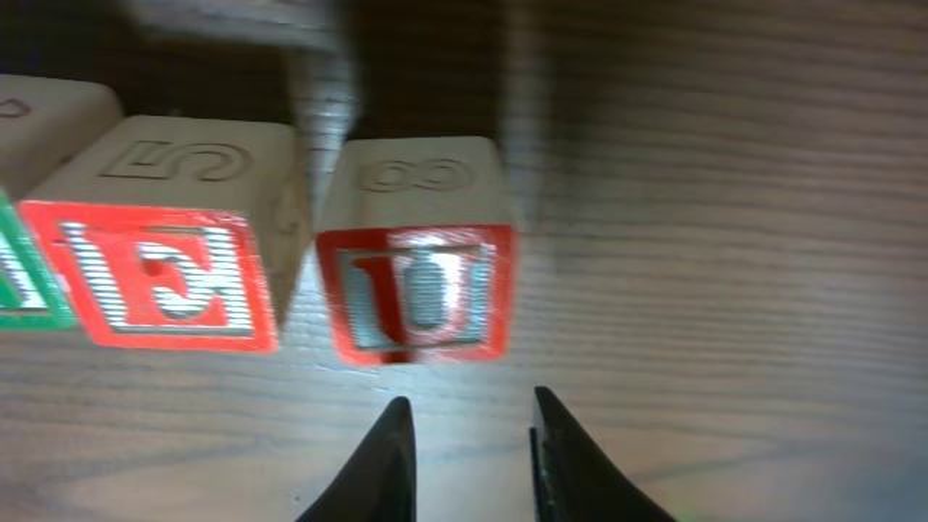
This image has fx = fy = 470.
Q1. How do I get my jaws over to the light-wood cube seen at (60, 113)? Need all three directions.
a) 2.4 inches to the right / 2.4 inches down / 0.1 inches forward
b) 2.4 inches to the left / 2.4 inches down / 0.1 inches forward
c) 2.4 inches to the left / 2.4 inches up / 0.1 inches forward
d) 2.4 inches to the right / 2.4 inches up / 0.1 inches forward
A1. c) 2.4 inches to the left / 2.4 inches up / 0.1 inches forward

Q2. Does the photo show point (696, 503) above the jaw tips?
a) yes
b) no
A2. b) no

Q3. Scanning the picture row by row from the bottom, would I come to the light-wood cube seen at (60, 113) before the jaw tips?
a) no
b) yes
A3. a) no

